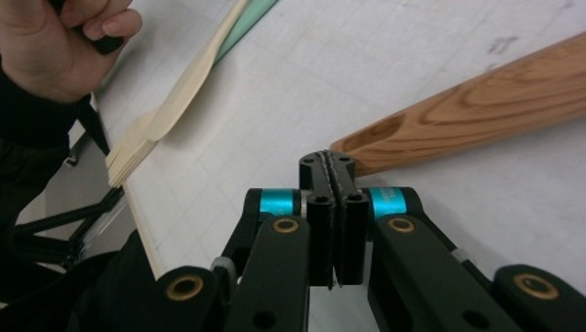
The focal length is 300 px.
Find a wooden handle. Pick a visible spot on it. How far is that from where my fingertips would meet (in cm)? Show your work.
Where the fingertips would meet: pixel (317, 182), depth ≈ 11.2 cm
Wooden handle: pixel (528, 96), depth ≈ 6.7 cm
Ahead = object depth − fingertip depth = 6.7 − 11.2 = -4.5 cm
Right of the fingertips ≈ 4.4 cm
Down from the fingertips ≈ -2.2 cm
Straight-line distance = √(ahead² + right² + down²) = √((-4.5)² + 4.4² + (-2.2)²) = 6.7 cm
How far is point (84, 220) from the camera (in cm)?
124.3
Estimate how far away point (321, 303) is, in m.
0.100
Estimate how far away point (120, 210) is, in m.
1.206
